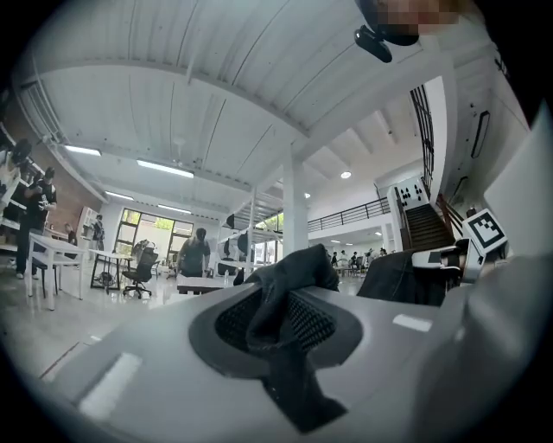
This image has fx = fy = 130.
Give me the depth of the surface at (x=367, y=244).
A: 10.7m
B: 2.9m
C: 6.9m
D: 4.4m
C

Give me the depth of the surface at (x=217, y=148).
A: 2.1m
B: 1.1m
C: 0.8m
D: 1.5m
A

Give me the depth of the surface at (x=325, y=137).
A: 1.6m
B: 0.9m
A

